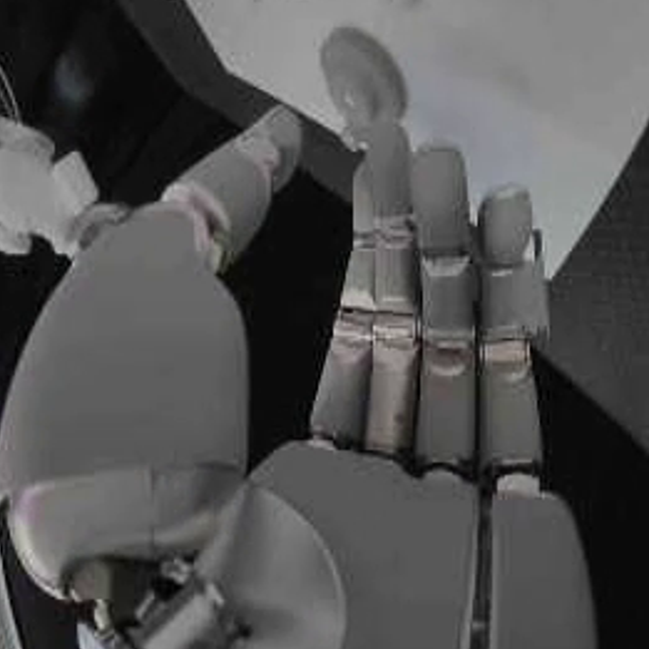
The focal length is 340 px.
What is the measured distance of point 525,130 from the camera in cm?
12.9

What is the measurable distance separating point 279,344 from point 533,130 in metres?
0.677

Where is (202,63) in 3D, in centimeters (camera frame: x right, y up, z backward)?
(-17.4, 29.6, -40.2)

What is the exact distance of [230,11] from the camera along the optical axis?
21.6 centimetres

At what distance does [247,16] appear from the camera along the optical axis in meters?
0.209

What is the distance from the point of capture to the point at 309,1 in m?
0.155

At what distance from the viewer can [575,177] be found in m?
0.126

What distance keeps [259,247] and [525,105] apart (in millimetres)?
751

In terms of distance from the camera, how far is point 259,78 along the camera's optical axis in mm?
282

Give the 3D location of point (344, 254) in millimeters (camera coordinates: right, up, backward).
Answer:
(45, 124, -751)

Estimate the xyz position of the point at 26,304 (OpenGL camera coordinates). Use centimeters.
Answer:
(-128.2, 1.3, -111.6)

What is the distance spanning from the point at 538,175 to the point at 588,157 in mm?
32

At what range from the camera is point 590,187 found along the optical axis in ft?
0.403

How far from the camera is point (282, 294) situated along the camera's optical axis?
787mm

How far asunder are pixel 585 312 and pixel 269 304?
67.2cm

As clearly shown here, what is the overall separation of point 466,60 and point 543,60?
0.037 meters

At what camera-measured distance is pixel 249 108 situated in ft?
1.329

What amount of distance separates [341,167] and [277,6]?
6.55 inches
